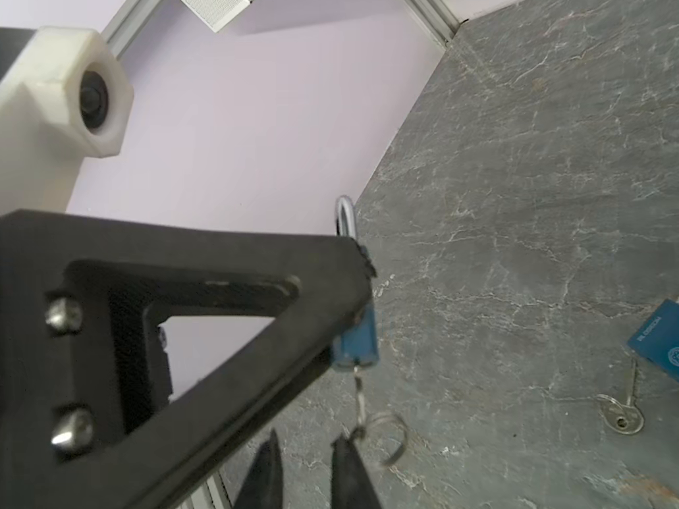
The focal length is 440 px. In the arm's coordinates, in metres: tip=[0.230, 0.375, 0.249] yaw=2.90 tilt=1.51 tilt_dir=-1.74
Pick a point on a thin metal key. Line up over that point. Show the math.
Thin metal key: pixel (620, 414)
Going straight down, the gripper lands at: (300, 465)
Gap right in the image ≈ 0.018 m
Gap up in the image ≈ 0.107 m
Image right, in the arm's axes = (cos(yaw), sin(yaw)) = (cos(2.90), sin(2.90)) = (-0.971, 0.239)
Image up, in the arm's axes = (-sin(yaw), cos(yaw)) = (-0.239, -0.971)
Move = gap right · image right + gap up · image up = 0.018 · (-0.971, 0.239) + 0.107 · (-0.239, -0.971) = (-0.043, -0.100) m
Target = tip + move = (0.230, 0.375) + (-0.043, -0.100) = (0.187, 0.275) m
Length of the move = √((-0.043)² + (-0.100)²) = 0.109 m
Lined up to begin with (within 0.02 m)? 0.109 ≥ 0.02, so no
